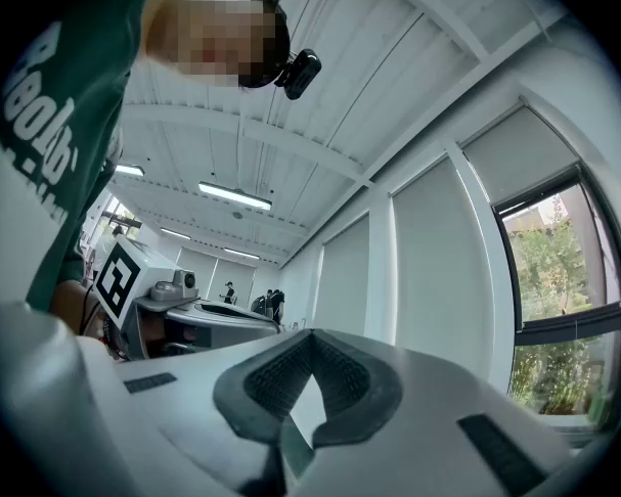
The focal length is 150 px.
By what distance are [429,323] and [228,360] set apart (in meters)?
1.237

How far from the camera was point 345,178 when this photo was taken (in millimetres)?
1762

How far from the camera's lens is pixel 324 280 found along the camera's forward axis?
2408 mm

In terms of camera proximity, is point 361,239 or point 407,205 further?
point 361,239

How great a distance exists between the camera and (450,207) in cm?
86.5

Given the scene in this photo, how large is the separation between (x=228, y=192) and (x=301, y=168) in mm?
986

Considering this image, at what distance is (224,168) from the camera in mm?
1789

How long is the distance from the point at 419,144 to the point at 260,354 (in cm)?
165.6

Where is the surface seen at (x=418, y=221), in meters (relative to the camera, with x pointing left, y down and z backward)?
(-0.908, -0.232, -1.125)

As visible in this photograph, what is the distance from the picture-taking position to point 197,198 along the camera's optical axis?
2373mm

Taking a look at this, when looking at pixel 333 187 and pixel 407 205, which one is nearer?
pixel 407 205

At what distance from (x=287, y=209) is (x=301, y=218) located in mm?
306

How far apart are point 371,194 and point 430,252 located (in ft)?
3.026

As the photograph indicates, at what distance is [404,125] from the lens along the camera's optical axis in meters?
0.987

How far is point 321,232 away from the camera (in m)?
2.719

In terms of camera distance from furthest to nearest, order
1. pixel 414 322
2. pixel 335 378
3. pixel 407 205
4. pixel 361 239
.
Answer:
pixel 361 239
pixel 407 205
pixel 414 322
pixel 335 378

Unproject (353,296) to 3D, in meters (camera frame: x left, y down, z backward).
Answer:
(-0.484, 0.539, -1.663)

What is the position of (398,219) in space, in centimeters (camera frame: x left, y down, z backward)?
(-84.6, -28.5, -135.3)

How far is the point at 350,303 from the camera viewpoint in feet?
5.513

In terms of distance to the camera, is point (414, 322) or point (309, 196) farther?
point (309, 196)

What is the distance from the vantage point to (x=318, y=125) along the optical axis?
1.229 m

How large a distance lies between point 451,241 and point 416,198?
0.536m

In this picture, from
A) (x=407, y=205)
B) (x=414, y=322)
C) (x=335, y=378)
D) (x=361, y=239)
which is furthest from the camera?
(x=361, y=239)
